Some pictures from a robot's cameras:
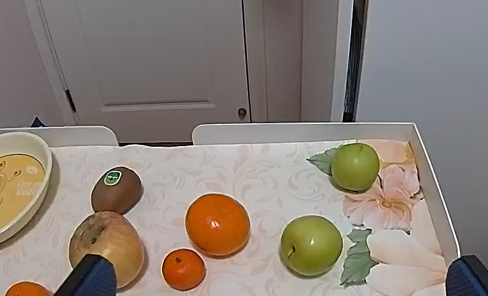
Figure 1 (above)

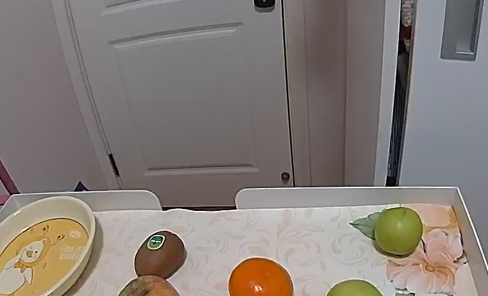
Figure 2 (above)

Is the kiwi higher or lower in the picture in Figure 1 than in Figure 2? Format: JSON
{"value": "higher"}
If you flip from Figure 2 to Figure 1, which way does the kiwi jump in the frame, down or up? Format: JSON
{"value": "up"}
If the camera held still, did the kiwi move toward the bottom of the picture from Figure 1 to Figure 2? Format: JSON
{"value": "yes"}
